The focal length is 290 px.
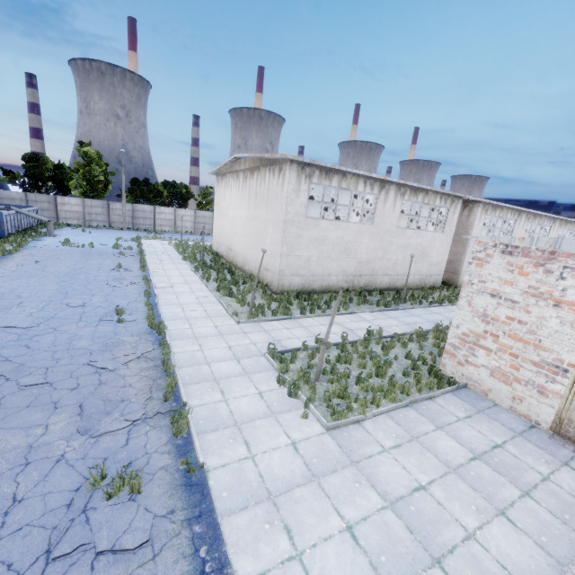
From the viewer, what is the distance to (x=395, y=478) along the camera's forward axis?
19.9ft

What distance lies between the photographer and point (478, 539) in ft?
16.6

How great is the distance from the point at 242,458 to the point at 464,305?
8696 millimetres

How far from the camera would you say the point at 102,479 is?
524 cm

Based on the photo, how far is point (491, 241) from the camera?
9242mm

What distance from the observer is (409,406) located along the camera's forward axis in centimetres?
854

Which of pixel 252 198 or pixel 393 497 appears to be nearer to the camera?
pixel 393 497

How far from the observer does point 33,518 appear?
15.0 ft

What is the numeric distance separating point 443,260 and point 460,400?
61.5ft

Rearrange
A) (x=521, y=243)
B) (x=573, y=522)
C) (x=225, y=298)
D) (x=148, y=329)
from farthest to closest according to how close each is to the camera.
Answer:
1. (x=225, y=298)
2. (x=148, y=329)
3. (x=521, y=243)
4. (x=573, y=522)

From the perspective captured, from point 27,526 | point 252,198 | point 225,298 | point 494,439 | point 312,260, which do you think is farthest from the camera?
point 252,198

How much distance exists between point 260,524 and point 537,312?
8965 millimetres

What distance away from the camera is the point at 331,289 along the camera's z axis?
20.0 meters

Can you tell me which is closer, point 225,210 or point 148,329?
point 148,329

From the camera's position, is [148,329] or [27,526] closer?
[27,526]

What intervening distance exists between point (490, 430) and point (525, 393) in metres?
1.79

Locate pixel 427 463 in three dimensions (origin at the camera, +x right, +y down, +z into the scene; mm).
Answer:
(3189, 4009, 6562)

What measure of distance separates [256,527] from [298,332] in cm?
835

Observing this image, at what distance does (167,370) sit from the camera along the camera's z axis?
348 inches

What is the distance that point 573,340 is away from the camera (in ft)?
24.9

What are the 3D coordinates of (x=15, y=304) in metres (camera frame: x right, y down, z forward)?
(-11.60, 0.71, 12.27)

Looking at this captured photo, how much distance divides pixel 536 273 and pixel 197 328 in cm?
1180

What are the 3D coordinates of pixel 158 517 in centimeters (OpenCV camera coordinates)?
(-215, 384, 480)
